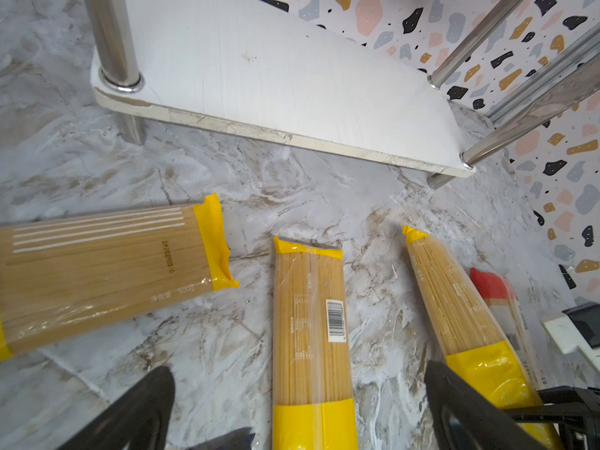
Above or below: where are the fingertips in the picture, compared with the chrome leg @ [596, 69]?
The fingertips appear below the chrome leg @ [596, 69] in the picture.

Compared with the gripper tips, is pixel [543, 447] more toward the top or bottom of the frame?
Pixel [543, 447] is nearer the bottom of the frame than the gripper tips.

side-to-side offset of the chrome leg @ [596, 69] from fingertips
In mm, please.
329 mm right, more or less.

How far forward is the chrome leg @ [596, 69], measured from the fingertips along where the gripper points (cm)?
The chrome leg @ [596, 69]: 26.1 cm.

